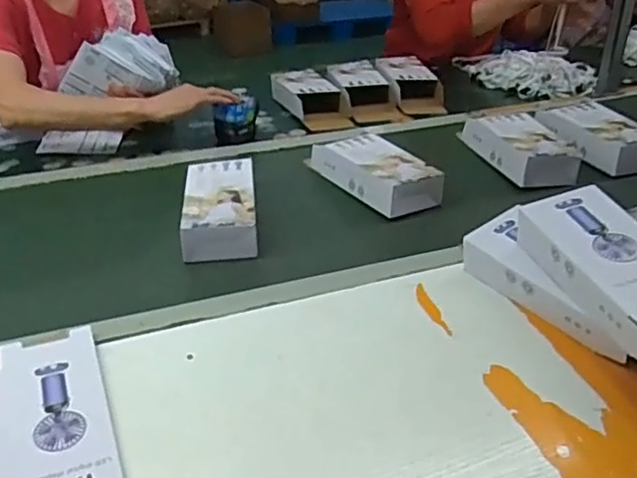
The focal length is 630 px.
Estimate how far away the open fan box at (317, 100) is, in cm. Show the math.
Endpoints: (279, 72), (344, 129)
Physical span ≈ 17.2 cm
Apparent span = √((344 − 279)² + (129 − 72)²) = 86 px
Distance = focal length × physical span ÷ apparent span = 630 × 17.2 ÷ 86 = 126.0 cm
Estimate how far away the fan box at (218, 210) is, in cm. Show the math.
Endpoints: (218, 160), (218, 261)
Physical span ≈ 14.1 cm
Apparent span = 261 − 160 = 101 px
Distance = focal length × physical span ÷ apparent span = 630 × 14.1 ÷ 101 = 88.0 cm
